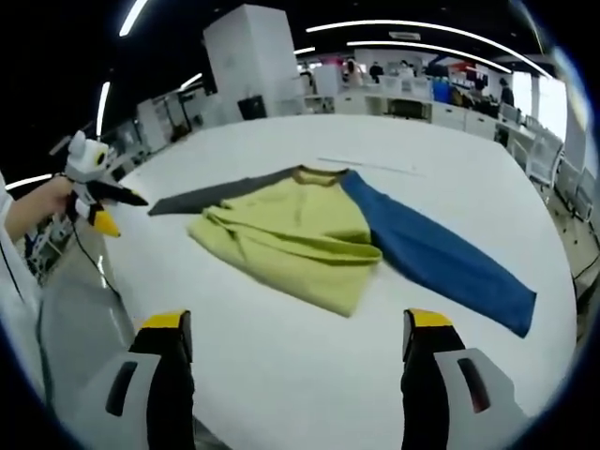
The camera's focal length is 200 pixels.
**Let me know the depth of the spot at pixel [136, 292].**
272 mm

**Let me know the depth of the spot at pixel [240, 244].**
289 mm

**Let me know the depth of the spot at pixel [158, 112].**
4091 mm

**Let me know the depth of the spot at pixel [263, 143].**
736 mm

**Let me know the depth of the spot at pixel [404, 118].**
2460 mm

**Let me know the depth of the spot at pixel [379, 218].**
293 mm

